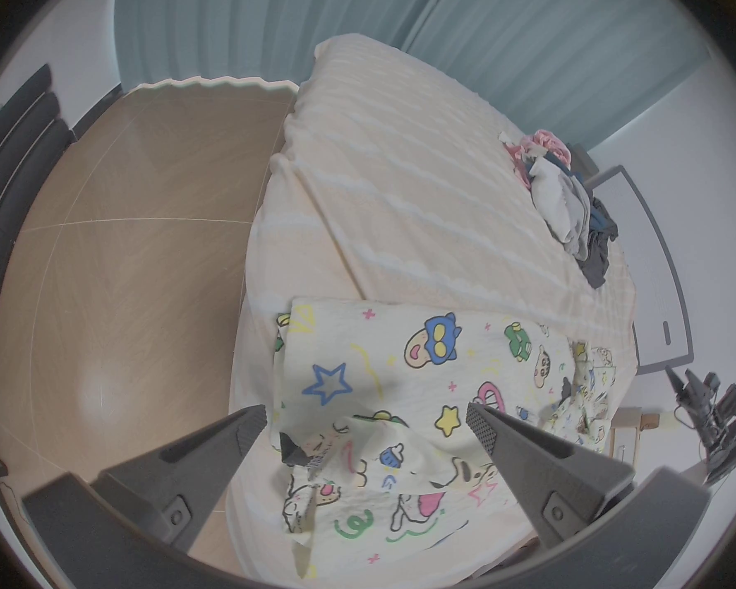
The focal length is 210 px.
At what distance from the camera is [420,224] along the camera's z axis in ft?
0.730

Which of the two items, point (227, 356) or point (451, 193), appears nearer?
point (451, 193)

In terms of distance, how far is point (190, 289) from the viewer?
0.470m

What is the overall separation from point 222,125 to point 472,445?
123.5cm

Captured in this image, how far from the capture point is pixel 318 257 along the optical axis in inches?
6.53

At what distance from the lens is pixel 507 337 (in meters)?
0.201

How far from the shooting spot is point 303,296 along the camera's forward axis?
0.151 meters

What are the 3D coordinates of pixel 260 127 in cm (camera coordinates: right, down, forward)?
(-46.3, -73.3, 73.7)

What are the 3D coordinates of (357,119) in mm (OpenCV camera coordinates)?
(-14, -252, 259)

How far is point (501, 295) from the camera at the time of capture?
0.239 meters

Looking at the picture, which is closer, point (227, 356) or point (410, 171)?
point (410, 171)

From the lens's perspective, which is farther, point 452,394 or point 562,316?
point 562,316

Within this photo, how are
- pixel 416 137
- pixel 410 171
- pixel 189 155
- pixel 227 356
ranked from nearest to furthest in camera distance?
pixel 410 171 → pixel 416 137 → pixel 227 356 → pixel 189 155

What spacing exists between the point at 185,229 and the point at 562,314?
0.941 metres

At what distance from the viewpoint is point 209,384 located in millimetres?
423

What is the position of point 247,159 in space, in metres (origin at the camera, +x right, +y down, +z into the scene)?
(-0.448, -0.510, 0.661)

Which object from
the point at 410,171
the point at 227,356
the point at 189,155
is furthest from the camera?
the point at 189,155

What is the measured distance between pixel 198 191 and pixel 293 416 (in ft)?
2.603

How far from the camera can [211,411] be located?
1.322 ft

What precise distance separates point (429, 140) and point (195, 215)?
2.204 feet

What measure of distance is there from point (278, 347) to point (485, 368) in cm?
17.3

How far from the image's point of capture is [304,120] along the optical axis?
241mm

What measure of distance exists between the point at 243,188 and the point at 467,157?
2.198ft
